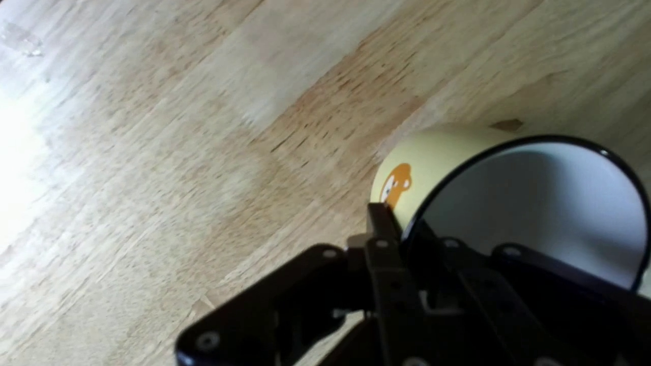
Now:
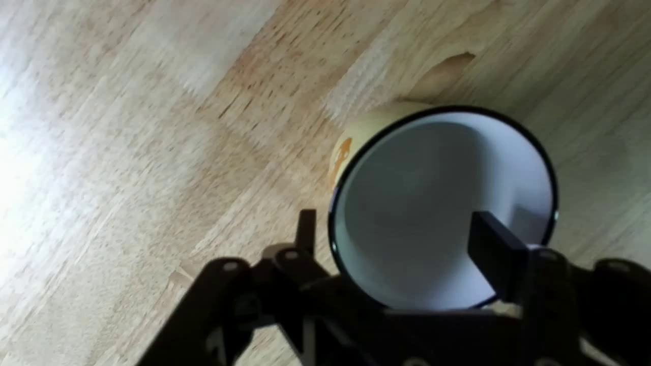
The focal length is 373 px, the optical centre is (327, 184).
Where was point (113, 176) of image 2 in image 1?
[155, 196]
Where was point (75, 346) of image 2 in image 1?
out of view
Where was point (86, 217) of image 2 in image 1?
[118, 235]
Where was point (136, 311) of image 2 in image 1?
[151, 338]
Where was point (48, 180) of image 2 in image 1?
[86, 194]
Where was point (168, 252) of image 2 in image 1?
[195, 280]
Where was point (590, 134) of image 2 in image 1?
hidden
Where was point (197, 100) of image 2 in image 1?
[253, 132]
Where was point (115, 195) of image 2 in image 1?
[152, 216]
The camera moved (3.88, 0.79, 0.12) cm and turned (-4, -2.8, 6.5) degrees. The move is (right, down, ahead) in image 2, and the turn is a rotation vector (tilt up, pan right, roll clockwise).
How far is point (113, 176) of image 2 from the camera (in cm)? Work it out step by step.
Match in image 1: (155, 196)
Lens distortion: small
Without the rotation = (155, 196) rotated by (4, 2.8, -6.5) degrees = (178, 188)
Parallax in x = 178 - 113 = 65 px
Pixels from centre = 178 - 327 = -149 px
Depth = (focal length · move right - pixels from centre · move ahead) / parallax = (373 · 3.88 - (-149) · 0.12) / 65 = (1447.24 - (-17.88)) / 65 = 1465.12 / 65 = 22.5 cm
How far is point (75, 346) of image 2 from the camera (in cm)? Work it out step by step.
Match in image 1: out of view, so can't triangulate
Estimated depth ≈ 26.3 cm
